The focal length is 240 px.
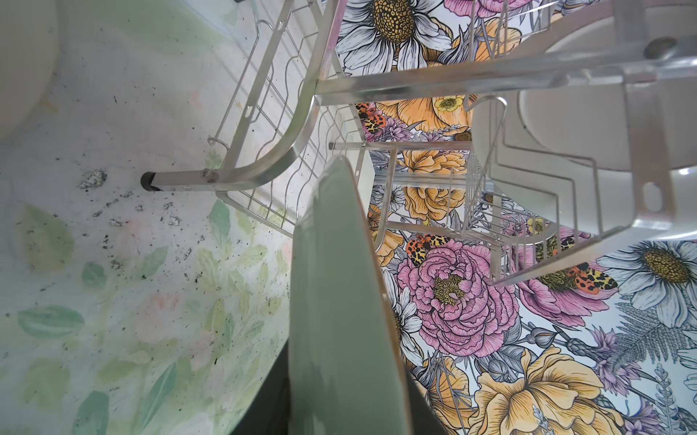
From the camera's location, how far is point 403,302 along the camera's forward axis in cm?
82.7

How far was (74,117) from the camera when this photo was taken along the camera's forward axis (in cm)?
16.9

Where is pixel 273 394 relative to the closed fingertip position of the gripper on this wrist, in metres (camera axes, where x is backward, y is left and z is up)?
(0.029, 0.017, 0.005)

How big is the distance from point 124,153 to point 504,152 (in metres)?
0.310

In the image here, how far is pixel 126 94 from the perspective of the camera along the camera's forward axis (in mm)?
196

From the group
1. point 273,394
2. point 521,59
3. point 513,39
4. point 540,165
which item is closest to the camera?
point 273,394

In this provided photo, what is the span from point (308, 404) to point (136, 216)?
0.226 meters

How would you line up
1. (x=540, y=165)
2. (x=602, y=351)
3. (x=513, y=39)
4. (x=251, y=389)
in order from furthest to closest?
1. (x=602, y=351)
2. (x=513, y=39)
3. (x=251, y=389)
4. (x=540, y=165)

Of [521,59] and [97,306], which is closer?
[521,59]

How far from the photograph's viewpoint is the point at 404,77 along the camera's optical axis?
14.7 centimetres

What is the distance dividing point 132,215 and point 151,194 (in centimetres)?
2.3

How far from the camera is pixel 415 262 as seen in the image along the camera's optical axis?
0.864 m

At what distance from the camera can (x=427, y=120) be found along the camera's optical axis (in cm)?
71.5

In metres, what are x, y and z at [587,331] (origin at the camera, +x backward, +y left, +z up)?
(-0.661, -0.669, -0.310)

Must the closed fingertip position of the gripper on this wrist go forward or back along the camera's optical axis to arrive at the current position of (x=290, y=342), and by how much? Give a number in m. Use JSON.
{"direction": "back", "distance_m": 0.017}

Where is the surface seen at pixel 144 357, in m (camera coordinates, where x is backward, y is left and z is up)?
(-0.226, 0.180, -0.128)

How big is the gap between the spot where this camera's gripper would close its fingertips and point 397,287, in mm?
809

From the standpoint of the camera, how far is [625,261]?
27.21 inches

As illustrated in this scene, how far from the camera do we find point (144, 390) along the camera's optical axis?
0.749ft

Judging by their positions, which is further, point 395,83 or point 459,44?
point 459,44

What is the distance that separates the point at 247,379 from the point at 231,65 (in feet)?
1.321

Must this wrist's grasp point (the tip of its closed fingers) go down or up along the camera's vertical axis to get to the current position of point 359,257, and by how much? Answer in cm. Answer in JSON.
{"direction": "up", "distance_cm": 3.8}

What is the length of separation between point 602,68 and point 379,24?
1.647 feet

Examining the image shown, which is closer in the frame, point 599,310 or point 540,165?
point 540,165

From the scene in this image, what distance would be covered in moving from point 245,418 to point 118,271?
0.703ft

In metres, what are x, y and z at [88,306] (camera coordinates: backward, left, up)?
(-0.185, 0.191, -0.069)

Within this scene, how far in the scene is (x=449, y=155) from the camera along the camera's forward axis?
82.7cm
